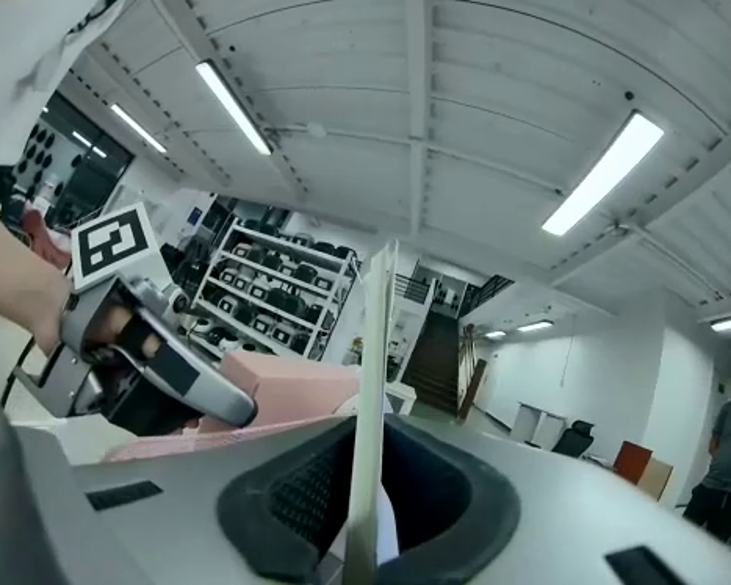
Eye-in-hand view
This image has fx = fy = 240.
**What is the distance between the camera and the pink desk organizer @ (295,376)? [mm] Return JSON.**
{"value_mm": 225}

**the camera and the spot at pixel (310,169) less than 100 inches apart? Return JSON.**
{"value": false}

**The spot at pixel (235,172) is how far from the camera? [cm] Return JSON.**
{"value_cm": 401.1}

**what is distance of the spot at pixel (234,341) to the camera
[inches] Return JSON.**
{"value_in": 130.2}

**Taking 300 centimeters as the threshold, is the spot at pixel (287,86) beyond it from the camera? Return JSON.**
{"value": false}

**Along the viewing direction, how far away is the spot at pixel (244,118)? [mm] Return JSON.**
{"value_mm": 1953}

